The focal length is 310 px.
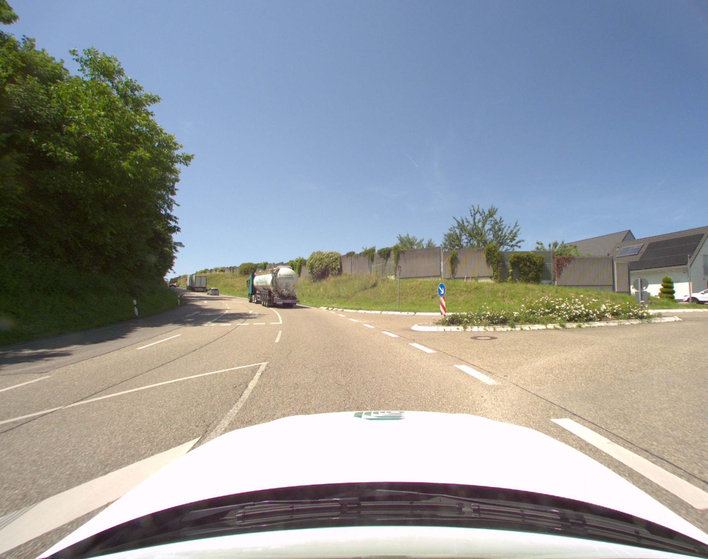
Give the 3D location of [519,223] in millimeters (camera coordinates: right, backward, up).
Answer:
(16918, -30813, 5645)

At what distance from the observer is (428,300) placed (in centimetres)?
2517

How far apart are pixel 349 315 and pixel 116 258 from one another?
1739 centimetres

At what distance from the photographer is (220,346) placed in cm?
956

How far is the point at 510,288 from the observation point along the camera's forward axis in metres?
24.1

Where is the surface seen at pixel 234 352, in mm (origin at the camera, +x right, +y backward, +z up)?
(-3182, -8524, -1952)

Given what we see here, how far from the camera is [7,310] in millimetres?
12517

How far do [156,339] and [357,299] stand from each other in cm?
2050

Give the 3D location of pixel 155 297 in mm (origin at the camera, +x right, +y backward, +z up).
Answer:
(-17458, -28852, -1596)

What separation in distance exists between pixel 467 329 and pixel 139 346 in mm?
10777

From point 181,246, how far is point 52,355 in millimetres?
51002

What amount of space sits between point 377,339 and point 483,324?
4582mm

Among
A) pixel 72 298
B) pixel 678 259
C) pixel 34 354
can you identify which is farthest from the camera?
pixel 678 259

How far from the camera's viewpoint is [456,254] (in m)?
29.2

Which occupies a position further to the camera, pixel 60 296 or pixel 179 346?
pixel 60 296

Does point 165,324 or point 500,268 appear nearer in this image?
point 165,324

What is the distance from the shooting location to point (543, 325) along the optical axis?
1131cm

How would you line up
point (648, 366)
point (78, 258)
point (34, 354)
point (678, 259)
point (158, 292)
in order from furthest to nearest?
1. point (678, 259)
2. point (158, 292)
3. point (78, 258)
4. point (34, 354)
5. point (648, 366)

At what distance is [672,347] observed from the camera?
696 centimetres

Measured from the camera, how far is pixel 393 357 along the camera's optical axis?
728 centimetres

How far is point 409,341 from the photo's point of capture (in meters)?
9.27

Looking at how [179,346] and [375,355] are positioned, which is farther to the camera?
[179,346]

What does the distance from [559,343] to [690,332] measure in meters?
5.17
